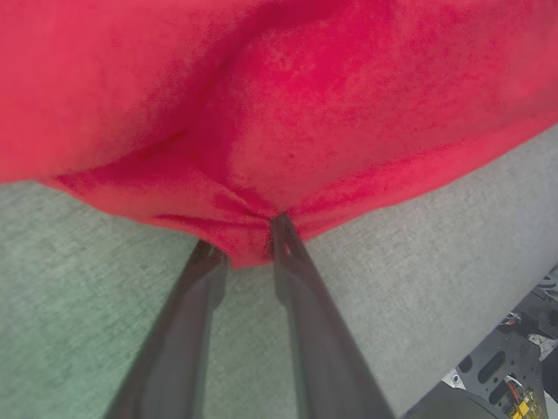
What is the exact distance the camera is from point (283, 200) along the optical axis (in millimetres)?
86

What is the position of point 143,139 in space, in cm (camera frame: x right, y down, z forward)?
(-3.4, -1.7, 6.8)

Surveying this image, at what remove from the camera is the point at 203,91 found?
0.225 feet

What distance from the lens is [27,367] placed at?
0.071m

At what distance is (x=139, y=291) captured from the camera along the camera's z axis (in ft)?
0.267

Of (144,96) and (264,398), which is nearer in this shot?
(144,96)

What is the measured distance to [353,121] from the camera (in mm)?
83

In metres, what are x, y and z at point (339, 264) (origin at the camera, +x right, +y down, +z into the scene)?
(0.022, 0.020, 0.106)

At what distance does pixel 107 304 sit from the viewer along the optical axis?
0.255ft

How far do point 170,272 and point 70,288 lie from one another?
26 millimetres

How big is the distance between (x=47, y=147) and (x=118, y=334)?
5.5 centimetres

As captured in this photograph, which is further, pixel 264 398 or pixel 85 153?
pixel 264 398

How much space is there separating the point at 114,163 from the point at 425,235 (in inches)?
4.39

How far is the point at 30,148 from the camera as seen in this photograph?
0.196ft

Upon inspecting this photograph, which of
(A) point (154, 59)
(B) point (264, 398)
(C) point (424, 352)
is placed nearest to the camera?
(A) point (154, 59)

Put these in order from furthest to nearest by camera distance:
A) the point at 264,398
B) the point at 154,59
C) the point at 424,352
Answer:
the point at 424,352 > the point at 264,398 > the point at 154,59

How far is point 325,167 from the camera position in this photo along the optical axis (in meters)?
0.085

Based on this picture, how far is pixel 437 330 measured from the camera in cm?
12.5

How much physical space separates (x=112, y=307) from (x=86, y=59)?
6.5cm

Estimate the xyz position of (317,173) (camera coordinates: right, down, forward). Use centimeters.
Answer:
(1.1, -1.1, 8.5)

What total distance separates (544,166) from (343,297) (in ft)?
0.360
